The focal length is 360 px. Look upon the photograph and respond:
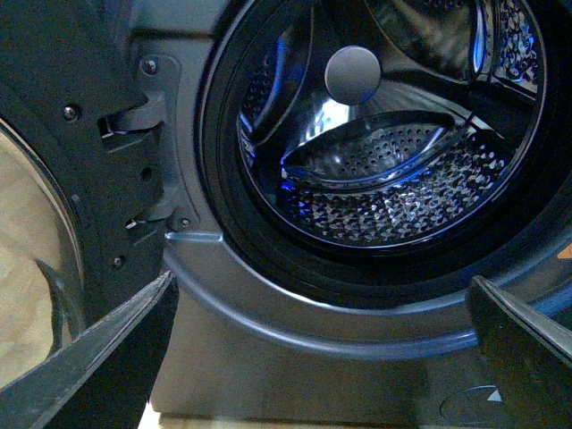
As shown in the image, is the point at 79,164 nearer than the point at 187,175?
Yes

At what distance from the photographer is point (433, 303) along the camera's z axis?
38.4cm

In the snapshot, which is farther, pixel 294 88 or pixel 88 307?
pixel 294 88

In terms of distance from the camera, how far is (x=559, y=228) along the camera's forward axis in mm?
334

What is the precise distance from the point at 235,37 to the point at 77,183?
142 mm

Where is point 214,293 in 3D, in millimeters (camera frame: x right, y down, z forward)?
(-74, 76, 367)

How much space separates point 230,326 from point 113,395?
33.7 centimetres

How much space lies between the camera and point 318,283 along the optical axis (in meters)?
0.389

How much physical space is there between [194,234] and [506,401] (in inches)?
11.39

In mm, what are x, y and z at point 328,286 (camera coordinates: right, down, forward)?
(48, 75, 399)

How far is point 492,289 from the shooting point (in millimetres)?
88

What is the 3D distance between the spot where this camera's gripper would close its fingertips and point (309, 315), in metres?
0.305

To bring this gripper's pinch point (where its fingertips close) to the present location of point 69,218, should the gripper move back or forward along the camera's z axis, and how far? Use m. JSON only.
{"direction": "forward", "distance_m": 0.094}

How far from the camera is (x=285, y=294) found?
1.236 feet

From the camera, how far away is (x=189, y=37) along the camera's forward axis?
245 millimetres

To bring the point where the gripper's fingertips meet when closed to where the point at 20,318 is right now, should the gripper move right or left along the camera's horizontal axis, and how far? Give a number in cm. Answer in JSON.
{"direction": "left", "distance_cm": 12.7}

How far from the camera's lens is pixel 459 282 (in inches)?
15.11

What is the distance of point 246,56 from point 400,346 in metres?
0.345

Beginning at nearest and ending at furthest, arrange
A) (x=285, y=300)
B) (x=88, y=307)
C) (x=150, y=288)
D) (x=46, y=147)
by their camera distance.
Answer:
(x=150, y=288) < (x=46, y=147) < (x=88, y=307) < (x=285, y=300)

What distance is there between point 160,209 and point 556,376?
0.917ft

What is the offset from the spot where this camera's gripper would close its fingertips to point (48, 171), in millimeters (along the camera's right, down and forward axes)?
(-132, -43, 79)

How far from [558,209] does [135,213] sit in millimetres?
376

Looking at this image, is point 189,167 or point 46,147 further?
point 189,167

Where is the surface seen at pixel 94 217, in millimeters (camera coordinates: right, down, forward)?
(-120, -1, 222)

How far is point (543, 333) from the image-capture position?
0.072m

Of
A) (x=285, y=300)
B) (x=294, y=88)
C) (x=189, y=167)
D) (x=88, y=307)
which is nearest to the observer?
(x=88, y=307)

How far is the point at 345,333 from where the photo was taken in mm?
408
